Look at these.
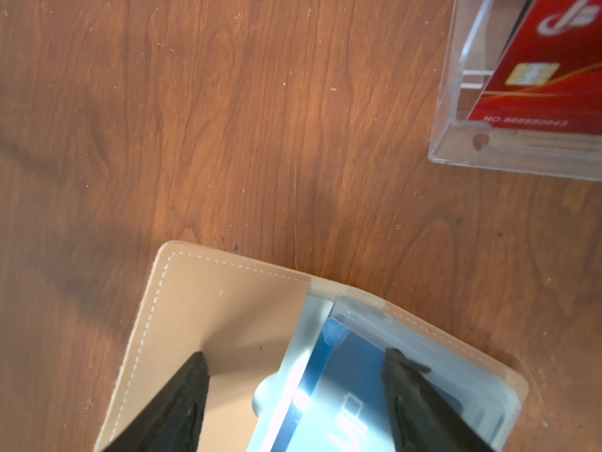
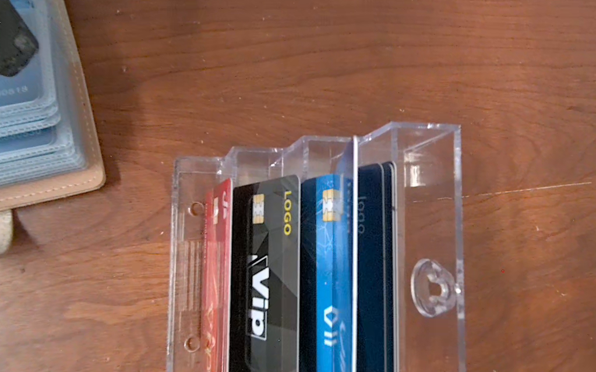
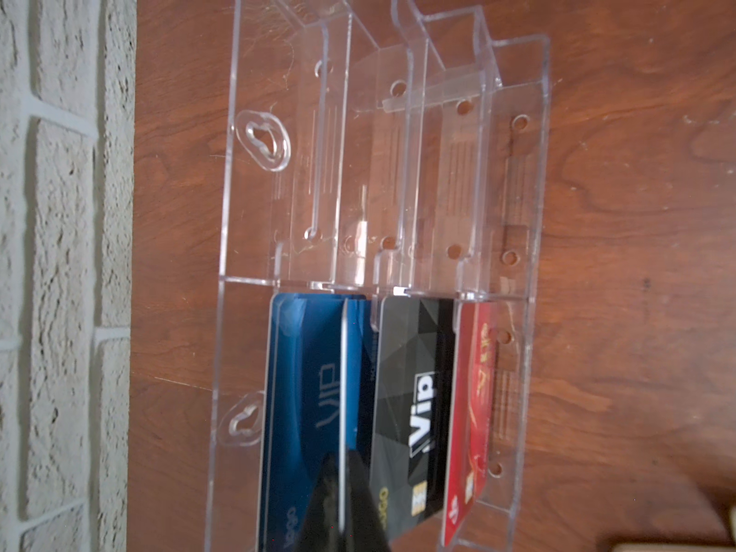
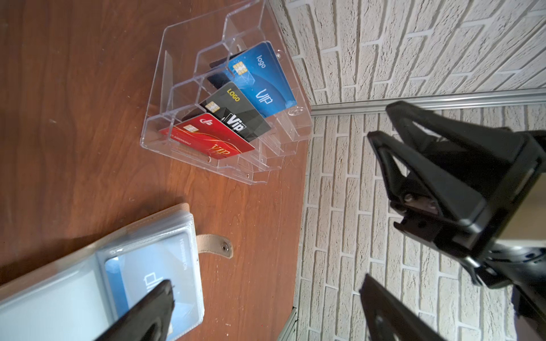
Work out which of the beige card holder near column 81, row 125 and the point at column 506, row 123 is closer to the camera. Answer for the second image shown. The beige card holder near column 81, row 125.
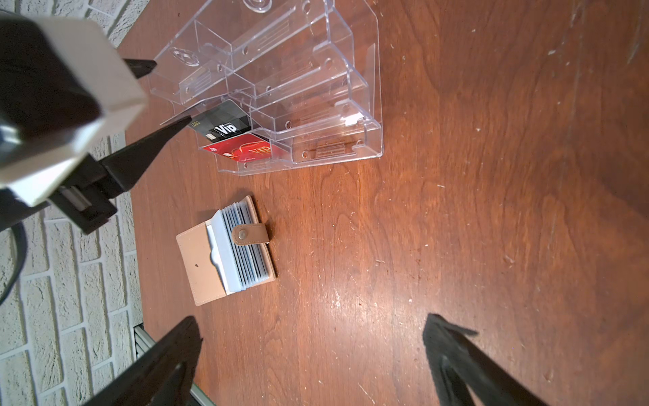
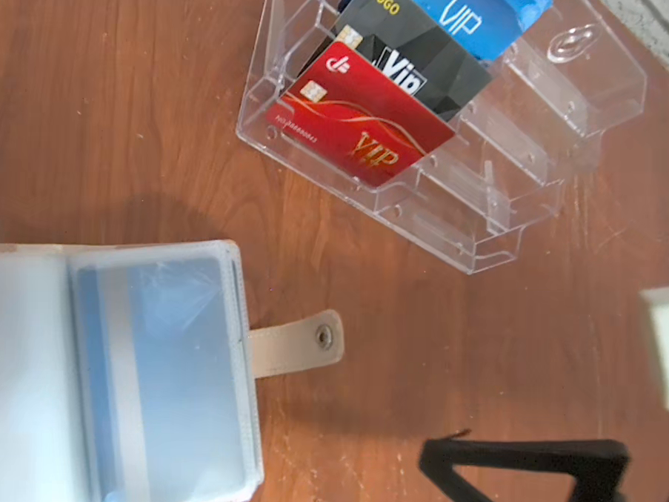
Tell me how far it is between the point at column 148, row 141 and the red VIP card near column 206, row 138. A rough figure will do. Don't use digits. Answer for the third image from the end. Five centimetres.
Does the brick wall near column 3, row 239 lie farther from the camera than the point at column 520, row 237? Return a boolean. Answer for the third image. True
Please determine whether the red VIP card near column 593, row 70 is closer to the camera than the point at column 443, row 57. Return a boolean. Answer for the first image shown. True
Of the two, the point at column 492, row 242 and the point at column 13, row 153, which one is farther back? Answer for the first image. The point at column 13, row 153.
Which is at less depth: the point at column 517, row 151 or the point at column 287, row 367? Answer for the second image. The point at column 287, row 367.
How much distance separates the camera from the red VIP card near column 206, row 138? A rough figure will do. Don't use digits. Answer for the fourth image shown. Nineteen centimetres.
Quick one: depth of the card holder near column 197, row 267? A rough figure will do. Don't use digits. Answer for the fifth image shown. Thirty-three centimetres.
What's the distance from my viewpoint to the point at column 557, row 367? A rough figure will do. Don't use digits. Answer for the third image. Sixteen centimetres.
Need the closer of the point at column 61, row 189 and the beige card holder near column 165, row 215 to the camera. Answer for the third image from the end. The point at column 61, row 189.
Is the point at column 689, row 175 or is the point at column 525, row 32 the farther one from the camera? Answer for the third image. The point at column 525, row 32.
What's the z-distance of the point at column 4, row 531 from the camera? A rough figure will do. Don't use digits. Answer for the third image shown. Twenty centimetres.
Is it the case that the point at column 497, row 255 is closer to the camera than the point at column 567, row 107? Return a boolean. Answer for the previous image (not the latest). False
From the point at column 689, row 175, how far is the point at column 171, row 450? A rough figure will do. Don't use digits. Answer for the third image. Thirty-eight centimetres.
